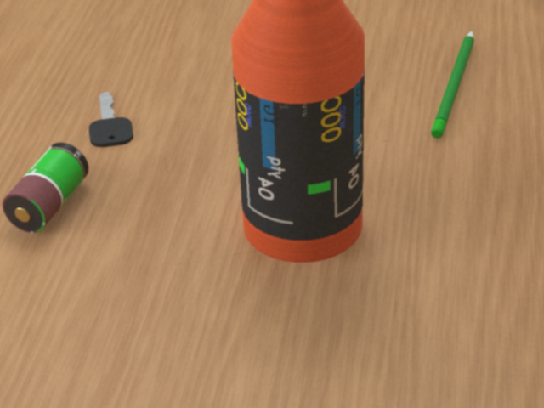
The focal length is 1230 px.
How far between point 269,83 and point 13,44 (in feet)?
1.003

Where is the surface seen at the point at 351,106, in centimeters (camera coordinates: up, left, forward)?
(4.7, -3.8, 58.7)

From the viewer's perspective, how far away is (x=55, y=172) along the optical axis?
66.3 centimetres

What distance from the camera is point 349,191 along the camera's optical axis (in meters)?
0.618

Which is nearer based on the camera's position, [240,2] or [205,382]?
[205,382]

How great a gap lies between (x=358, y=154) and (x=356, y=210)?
0.035m

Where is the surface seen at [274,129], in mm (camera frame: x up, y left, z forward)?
(35, -1, 585)

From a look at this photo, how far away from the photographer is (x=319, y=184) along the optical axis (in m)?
0.604

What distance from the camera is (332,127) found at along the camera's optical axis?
586mm

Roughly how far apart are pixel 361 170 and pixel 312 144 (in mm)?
47

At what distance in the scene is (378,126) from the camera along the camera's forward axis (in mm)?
728

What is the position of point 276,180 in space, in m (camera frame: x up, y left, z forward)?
(0.012, -0.002, 0.604)

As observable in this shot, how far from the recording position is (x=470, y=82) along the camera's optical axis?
0.762m

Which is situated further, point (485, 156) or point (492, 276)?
point (485, 156)

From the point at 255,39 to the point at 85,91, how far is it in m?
0.229

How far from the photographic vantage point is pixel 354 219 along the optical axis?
63.5cm

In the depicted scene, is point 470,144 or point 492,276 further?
point 470,144

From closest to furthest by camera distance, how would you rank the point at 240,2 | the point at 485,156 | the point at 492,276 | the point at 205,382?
the point at 205,382 → the point at 492,276 → the point at 485,156 → the point at 240,2

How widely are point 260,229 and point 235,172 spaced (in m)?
0.075

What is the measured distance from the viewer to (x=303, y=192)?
1.985ft

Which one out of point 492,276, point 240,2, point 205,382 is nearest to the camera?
point 205,382

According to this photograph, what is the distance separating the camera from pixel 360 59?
0.580 meters
